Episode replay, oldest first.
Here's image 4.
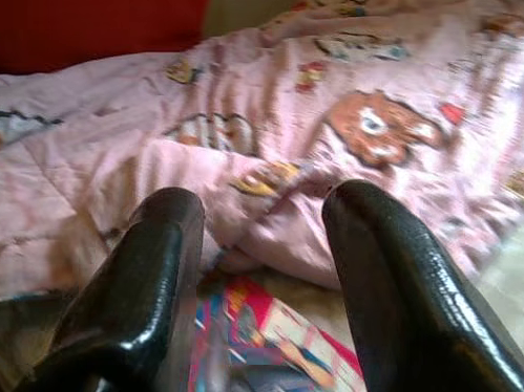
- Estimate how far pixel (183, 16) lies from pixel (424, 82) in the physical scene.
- 49.4 cm
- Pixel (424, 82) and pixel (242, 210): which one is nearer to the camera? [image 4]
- pixel (242, 210)
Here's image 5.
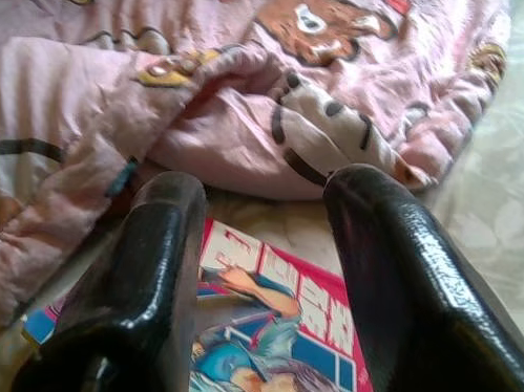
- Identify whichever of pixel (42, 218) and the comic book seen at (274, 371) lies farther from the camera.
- pixel (42, 218)
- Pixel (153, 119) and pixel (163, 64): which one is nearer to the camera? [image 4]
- pixel (153, 119)
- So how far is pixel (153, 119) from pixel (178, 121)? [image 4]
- 3.9 cm
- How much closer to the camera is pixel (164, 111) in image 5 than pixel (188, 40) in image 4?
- 59.2 cm
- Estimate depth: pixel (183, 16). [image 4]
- 85.4 cm
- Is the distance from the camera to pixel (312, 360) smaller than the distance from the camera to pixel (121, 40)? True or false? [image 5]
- true
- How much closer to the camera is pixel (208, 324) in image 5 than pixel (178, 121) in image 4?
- 43.3 cm
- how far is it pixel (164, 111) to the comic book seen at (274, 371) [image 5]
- 19.8 cm
